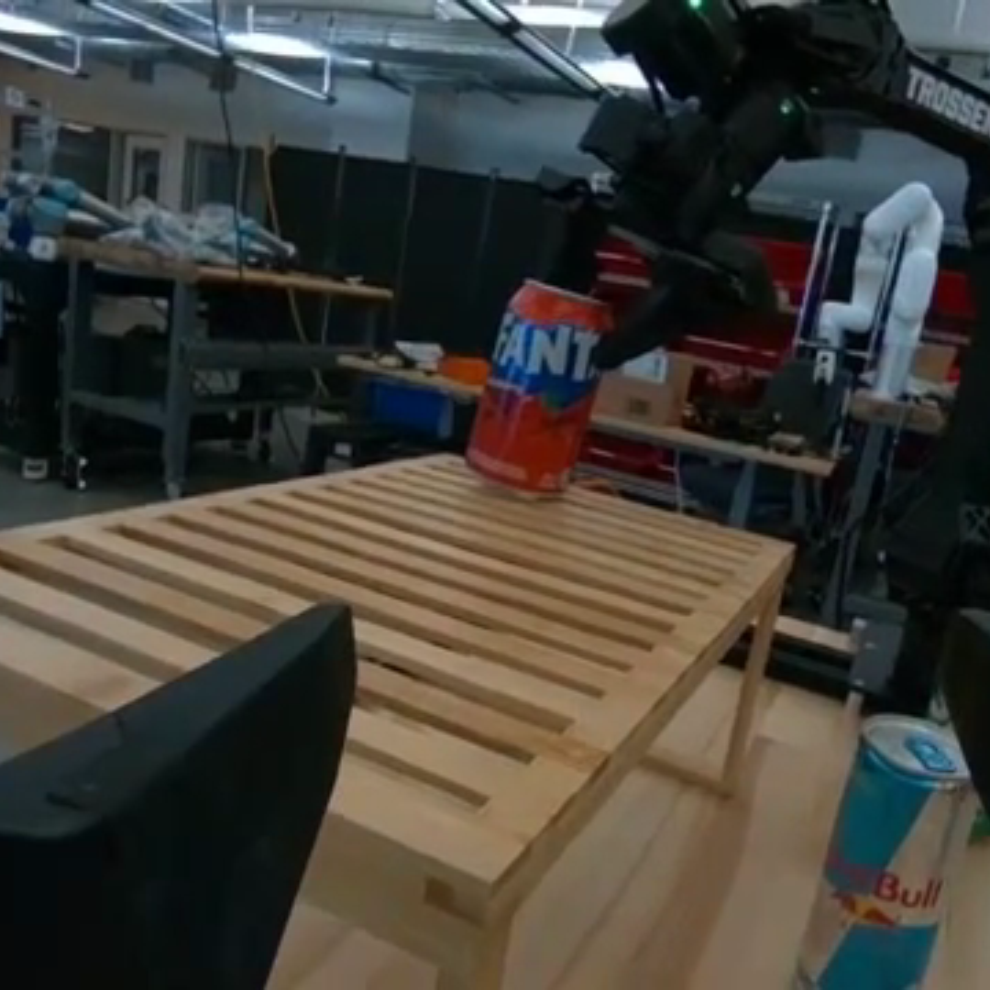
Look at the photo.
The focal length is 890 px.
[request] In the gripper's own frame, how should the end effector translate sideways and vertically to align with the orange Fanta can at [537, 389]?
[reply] It's 4 centimeters to the left and 6 centimeters down.
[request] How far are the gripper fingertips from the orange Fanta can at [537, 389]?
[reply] My estimate: 42 centimeters.
